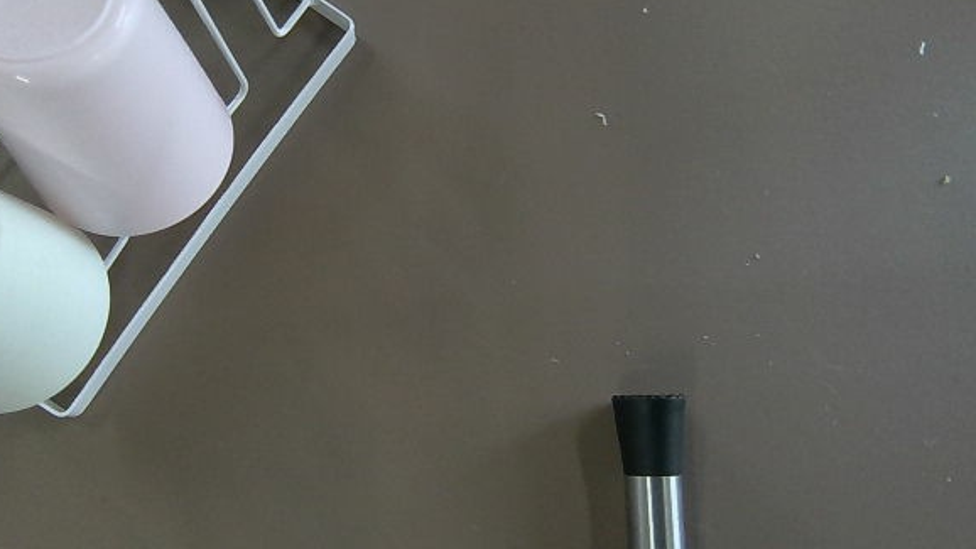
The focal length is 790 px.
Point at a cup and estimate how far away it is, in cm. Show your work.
Location: (95, 93)
Edges: (1, 136), (171, 22)
Span in pixels = √((171 − 1)² + (136 − 22)²) = 205 px
Actual span ≈ 6.1 cm
Depth = focal length × actual span ÷ span in pixels = 790 × 6.1 ÷ 205 = 23.5 cm
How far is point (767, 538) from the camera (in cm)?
36.3
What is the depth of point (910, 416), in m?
0.376
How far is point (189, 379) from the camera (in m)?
0.360
